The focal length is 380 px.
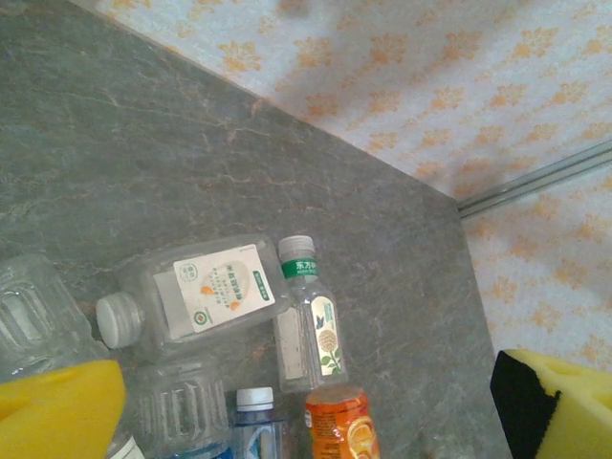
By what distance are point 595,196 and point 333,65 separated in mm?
568

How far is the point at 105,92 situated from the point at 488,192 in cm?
76.5

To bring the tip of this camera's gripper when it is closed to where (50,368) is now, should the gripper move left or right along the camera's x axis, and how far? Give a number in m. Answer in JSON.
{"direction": "left", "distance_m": 0.153}

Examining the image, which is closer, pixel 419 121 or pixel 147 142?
pixel 147 142

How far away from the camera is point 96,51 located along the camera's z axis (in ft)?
1.254

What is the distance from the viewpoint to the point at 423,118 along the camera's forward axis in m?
0.601

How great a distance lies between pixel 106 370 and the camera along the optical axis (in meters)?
0.089

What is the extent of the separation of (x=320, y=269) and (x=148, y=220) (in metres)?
0.224

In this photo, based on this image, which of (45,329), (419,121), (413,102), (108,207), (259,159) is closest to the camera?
(45,329)

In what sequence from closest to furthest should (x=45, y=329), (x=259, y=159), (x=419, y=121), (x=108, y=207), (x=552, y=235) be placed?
(x=45, y=329) < (x=108, y=207) < (x=259, y=159) < (x=419, y=121) < (x=552, y=235)

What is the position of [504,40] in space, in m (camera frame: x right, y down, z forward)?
(0.259, -0.242, 0.474)

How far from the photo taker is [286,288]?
373mm

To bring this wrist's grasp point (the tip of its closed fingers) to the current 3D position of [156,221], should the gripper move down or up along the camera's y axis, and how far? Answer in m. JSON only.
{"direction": "up", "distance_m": 0.043}

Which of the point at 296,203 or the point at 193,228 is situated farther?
the point at 296,203

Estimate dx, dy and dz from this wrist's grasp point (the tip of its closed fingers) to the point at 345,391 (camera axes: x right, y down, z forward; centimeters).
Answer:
(4.2, 12.1, 26.8)

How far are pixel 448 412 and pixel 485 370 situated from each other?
0.540ft

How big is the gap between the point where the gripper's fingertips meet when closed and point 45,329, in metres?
0.209

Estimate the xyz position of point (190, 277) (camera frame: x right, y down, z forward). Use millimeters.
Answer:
(-91, 39, 311)

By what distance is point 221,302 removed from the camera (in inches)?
12.67

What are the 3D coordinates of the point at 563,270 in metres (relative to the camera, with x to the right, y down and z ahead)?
(0.501, 0.076, 0.711)

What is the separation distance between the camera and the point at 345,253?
0.535 m

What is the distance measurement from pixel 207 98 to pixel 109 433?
43.5 centimetres

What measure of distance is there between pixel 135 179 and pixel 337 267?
10.86 inches

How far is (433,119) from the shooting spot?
605mm

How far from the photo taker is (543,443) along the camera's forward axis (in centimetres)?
7.3

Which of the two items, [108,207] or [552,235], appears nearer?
[108,207]

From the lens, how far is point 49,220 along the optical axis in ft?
0.991
